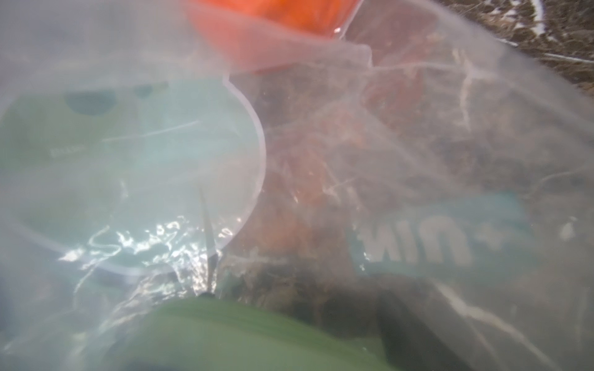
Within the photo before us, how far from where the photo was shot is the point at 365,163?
0.14 meters

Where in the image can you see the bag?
[320,161]

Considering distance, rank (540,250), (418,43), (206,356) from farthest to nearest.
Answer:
(418,43)
(540,250)
(206,356)

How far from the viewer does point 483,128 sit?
0.13 metres

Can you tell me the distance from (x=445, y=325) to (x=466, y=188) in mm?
72

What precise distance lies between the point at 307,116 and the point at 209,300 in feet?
0.41

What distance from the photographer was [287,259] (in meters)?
0.13

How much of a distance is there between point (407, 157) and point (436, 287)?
0.238ft

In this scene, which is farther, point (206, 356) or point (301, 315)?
point (301, 315)

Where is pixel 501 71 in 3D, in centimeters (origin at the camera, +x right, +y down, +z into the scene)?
(14.3, -7.4, 14.5)

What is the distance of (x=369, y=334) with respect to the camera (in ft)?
0.36

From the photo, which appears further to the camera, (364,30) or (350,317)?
(364,30)

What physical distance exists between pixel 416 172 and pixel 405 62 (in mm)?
85

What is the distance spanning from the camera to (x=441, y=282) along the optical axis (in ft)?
0.37

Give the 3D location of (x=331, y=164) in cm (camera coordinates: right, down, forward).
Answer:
(2.4, -1.3, 14.2)

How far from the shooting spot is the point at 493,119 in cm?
13.5

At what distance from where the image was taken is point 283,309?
0.396 feet

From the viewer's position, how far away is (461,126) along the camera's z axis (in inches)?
5.38
